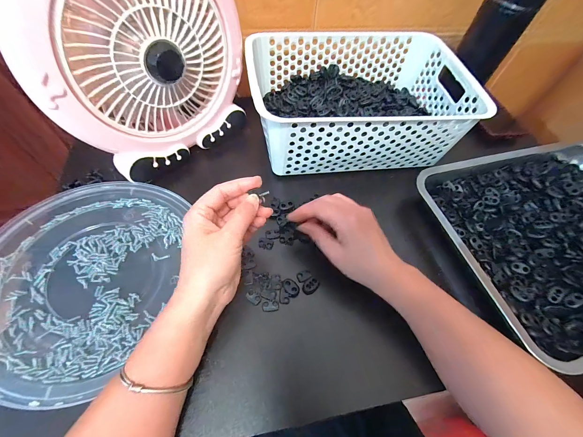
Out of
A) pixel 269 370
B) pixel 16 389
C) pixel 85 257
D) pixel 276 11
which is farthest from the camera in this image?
pixel 276 11

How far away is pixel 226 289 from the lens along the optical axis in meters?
0.233

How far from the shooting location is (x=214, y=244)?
0.220m

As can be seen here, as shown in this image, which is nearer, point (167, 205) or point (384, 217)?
point (167, 205)

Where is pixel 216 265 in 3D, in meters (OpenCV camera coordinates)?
(-0.063, 0.039, 0.221)

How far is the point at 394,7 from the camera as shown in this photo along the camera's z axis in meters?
0.497

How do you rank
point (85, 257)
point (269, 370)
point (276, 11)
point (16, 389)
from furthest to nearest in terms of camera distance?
point (276, 11), point (269, 370), point (85, 257), point (16, 389)

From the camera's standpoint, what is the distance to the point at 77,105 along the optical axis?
0.279 metres

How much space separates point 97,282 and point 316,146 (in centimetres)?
30.3

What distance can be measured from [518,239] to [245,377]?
40.6 centimetres

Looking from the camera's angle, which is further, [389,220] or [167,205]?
[389,220]

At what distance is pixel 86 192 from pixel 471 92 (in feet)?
1.797

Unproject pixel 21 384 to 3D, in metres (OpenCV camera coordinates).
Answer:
(-0.241, 0.149, 0.236)

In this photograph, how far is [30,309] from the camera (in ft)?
0.884

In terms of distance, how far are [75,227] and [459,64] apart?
585 millimetres

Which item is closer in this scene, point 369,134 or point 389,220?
point 369,134

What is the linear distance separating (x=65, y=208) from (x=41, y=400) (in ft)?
0.694

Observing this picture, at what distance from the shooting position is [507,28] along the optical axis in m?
0.405

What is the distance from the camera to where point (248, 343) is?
0.355 meters

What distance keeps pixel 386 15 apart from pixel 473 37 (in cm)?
16.2

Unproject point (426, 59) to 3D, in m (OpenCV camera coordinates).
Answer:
(0.237, -0.279, 0.462)

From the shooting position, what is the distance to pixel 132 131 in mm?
335

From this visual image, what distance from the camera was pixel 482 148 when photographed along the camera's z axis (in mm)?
511
